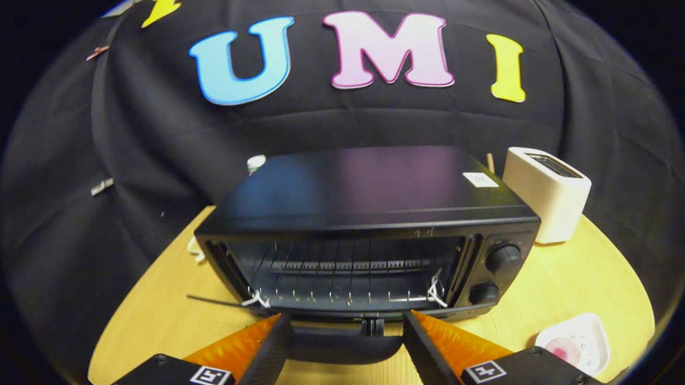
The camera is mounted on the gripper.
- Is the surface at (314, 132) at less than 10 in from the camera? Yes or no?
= No
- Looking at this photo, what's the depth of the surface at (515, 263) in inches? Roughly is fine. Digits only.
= 7
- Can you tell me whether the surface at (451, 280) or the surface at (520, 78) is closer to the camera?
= surface at (451, 280)
